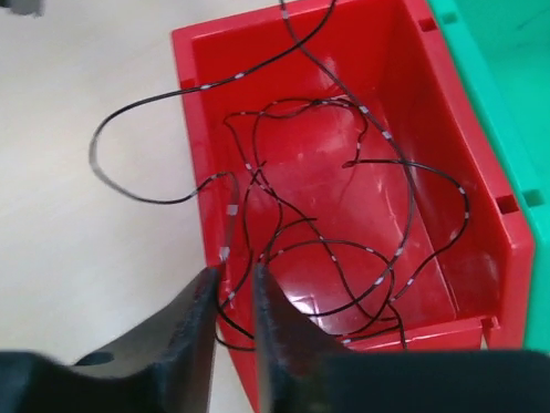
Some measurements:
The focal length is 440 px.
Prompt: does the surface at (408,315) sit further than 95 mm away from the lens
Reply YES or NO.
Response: YES

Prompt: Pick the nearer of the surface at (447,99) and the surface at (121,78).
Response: the surface at (447,99)

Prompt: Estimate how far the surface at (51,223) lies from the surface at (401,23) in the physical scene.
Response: roughly 237 mm

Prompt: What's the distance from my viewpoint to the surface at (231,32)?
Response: roughly 215 mm

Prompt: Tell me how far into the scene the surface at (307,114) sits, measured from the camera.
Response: roughly 278 mm

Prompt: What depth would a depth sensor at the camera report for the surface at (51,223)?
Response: roughly 275 mm

